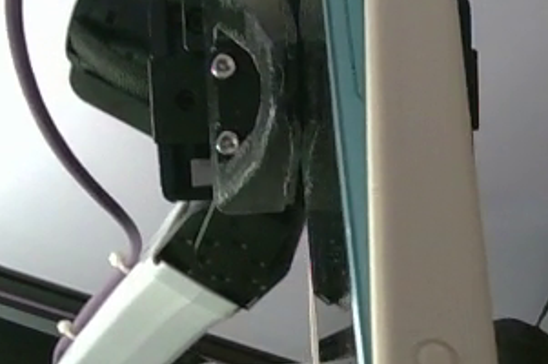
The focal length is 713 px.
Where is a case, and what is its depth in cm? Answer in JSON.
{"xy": [419, 208], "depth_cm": 8.7}
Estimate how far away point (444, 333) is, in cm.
8.0
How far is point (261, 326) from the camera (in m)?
0.82
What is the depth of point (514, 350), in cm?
43.0
